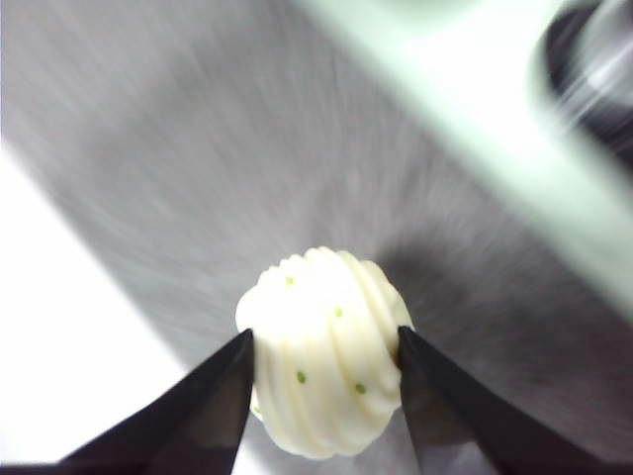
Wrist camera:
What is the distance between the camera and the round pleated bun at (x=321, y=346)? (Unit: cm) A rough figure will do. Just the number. 11
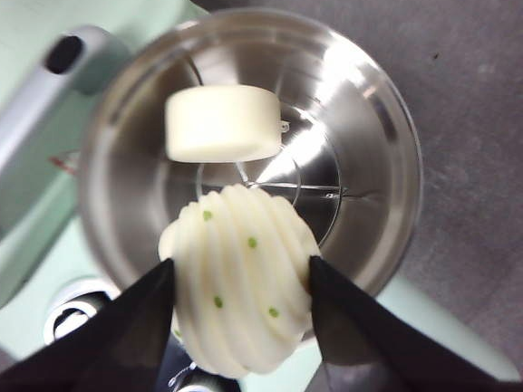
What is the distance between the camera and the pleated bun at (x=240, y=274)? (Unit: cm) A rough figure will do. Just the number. 11
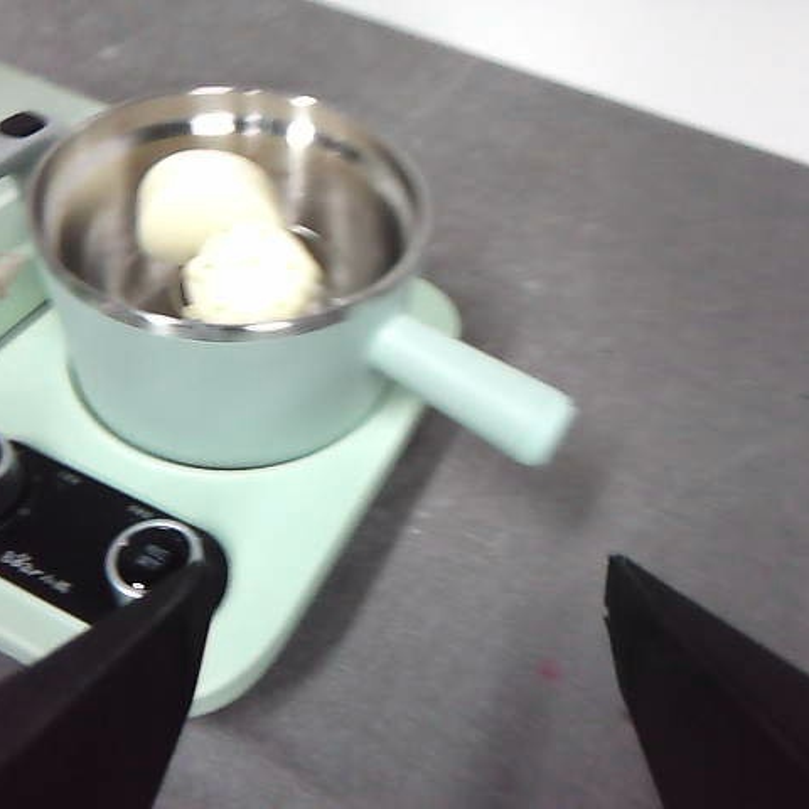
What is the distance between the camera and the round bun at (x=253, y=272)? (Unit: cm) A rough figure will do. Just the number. 31
